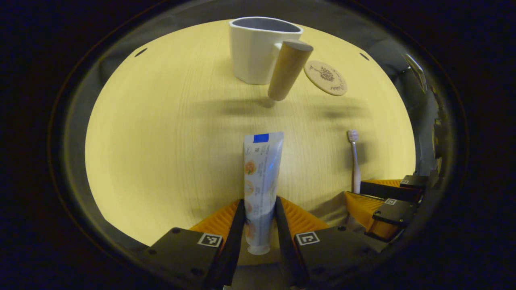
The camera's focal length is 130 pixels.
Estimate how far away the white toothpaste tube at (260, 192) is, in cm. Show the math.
Physical size ≈ 3.0 cm
Opposite edges: (244, 190), (276, 194)
Size in the image = √((276 − 244)² + (194 − 190)²) = 32 px
Distance from the camera = focal length × physical size ÷ size in the image = 130 × 3.0 ÷ 32 = 12.2 cm
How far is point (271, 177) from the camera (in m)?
0.113
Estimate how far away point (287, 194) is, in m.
0.152
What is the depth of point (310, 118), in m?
0.166
